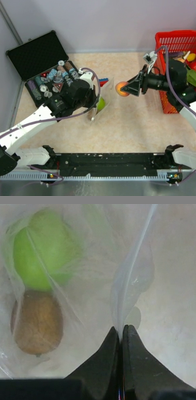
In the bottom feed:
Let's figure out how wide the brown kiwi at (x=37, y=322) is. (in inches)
It's about 1.9 inches across.
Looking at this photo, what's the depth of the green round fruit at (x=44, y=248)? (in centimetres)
28.7 centimetres.
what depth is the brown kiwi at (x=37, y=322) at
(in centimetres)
About 30.3 centimetres.
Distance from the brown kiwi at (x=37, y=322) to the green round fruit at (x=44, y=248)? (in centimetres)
About 7.7 centimetres.
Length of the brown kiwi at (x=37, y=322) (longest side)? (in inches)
Estimated 2.7 inches.
